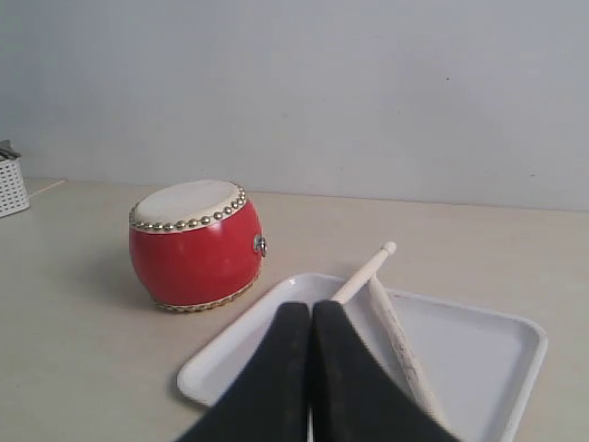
Between the surface at [422, 227] and the surface at [186, 217], the one more in the foreground is the surface at [186, 217].
The photo places the surface at [149, 161] at a depth of 922 millimeters.
The z-distance from the camera to the surface at [26, 224] is 867 millimeters.
The camera is separated from the surface at [215, 26] by 727 millimeters.
From where the picture was taken, the surface at [479, 277] is about 546 millimeters away.
The camera sees the surface at [545, 265] at a depth of 548 millimeters.
From the surface at [545, 265] to the surface at [215, 26] it is 502 millimeters.
distance from the surface at [149, 161] to the surface at [186, 217] is roughly 449 millimeters
